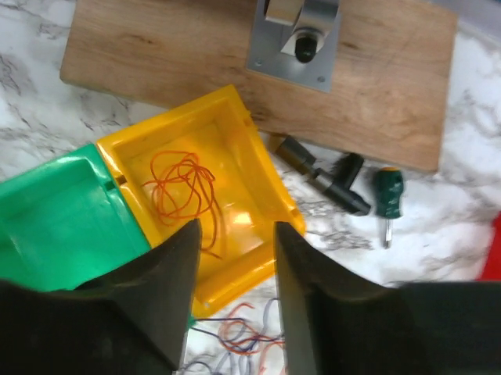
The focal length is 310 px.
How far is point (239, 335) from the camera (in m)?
0.328
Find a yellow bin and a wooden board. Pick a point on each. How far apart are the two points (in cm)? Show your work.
Yellow bin: pixel (213, 128), depth ≈ 32.4 cm
Wooden board: pixel (160, 52), depth ≈ 30.7 cm
Difference in the image plane ≈ 8.9 cm
Depth difference = 32.4 - 30.7 = 1.7 cm
Distance = sqrt(difference in the image plane^2 + depth difference^2) = sqrt(8.9^2 + 1.7^2) = 9.1 cm
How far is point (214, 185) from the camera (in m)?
0.325
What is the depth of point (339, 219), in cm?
36.4
